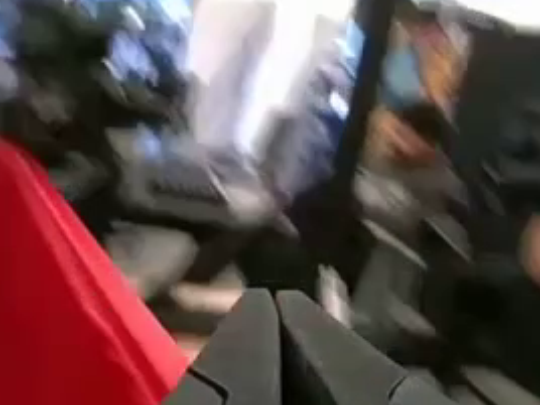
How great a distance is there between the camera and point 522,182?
0.83 meters

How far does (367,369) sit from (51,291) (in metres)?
0.33

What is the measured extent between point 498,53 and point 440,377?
310.2 centimetres

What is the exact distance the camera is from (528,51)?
3.48 meters

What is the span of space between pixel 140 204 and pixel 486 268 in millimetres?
600

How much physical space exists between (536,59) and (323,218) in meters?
3.02

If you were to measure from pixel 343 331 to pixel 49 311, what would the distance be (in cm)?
31.8

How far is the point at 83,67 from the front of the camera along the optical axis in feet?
1.95

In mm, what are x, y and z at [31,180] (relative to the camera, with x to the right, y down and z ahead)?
(-187, -17, 495)

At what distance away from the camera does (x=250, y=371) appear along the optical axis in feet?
0.25

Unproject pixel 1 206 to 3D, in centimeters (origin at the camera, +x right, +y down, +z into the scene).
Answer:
(-23.0, 0.3, 53.7)

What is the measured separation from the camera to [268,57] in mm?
5434

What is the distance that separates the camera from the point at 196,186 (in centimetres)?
125.3

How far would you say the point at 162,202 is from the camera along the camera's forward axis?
1196 mm

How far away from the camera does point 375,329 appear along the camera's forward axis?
35.78 inches

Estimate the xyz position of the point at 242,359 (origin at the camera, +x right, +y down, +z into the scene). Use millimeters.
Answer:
(-3, 19, 79)

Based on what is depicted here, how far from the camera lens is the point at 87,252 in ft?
1.21
